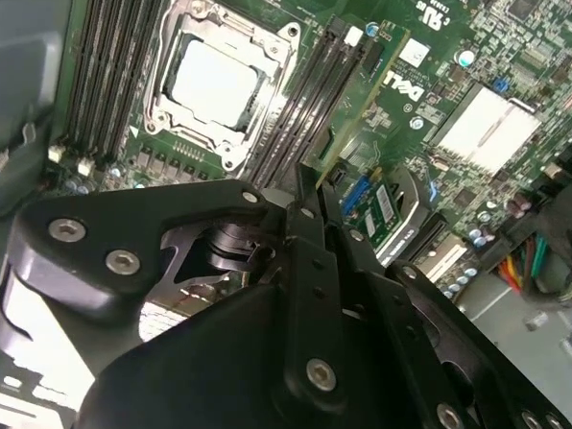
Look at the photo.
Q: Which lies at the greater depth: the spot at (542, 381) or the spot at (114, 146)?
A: spot at (114, 146)
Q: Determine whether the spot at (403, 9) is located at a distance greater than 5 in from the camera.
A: yep
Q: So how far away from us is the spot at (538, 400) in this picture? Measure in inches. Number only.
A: 3.5
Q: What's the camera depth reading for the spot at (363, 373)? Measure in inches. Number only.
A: 3.1
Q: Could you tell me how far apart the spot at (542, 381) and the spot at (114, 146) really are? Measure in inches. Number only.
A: 11.9
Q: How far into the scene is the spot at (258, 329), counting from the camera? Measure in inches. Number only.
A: 3.1
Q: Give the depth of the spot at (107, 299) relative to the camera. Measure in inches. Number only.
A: 2.6
